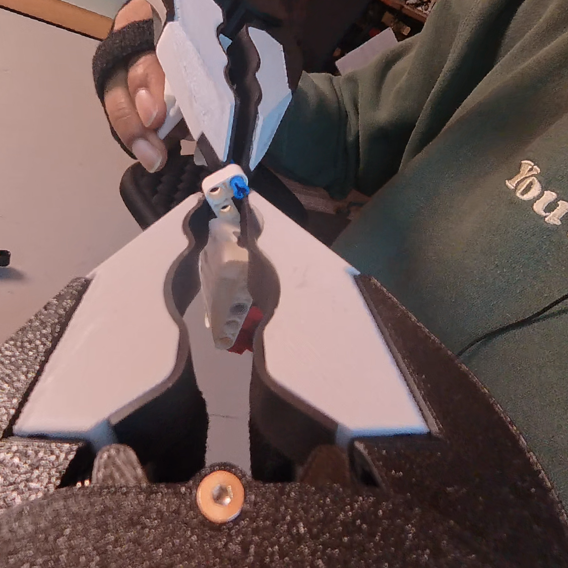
distance the white holed beam at (224, 271) to pixel (478, 273): 161 mm
depth excess of pixel (478, 273) over the white holed beam at (224, 271): 100 mm
pixel (319, 266) observed depth: 101 mm
greater camera distance (pixel (282, 324), pixel (226, 184)): pixel (226, 184)
pixel (428, 171) depth (from camera): 287 mm
pixel (498, 139) depth value: 260 mm
